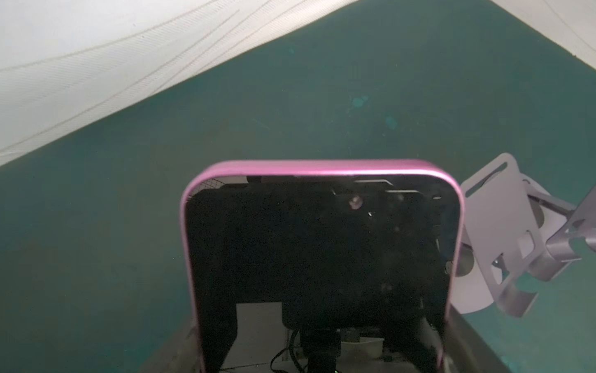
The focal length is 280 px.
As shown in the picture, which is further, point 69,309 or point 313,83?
point 313,83

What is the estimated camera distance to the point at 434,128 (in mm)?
292

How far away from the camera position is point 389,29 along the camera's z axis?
1.163 feet

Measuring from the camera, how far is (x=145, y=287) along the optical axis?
0.757 ft

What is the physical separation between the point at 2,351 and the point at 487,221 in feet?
1.100

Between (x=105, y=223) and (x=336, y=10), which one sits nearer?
(x=105, y=223)

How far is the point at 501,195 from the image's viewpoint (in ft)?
0.563

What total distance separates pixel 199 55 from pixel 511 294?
1.162 ft

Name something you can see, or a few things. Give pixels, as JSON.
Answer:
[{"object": "pink-edged phone", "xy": [324, 255]}]

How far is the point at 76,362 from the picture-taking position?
0.697 feet

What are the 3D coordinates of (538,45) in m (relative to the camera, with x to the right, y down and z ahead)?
(0.338, -0.184, 0.349)

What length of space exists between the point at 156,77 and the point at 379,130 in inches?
9.81

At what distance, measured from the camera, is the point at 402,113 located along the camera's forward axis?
30.0 cm

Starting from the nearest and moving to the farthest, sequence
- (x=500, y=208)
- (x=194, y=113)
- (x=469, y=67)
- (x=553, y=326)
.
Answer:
(x=500, y=208)
(x=553, y=326)
(x=194, y=113)
(x=469, y=67)

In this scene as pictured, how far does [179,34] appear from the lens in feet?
0.931

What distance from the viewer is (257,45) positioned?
0.347m

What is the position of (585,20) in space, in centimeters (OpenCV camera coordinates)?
(41.1, -22.0, 34.7)

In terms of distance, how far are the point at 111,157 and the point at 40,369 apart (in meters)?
0.154
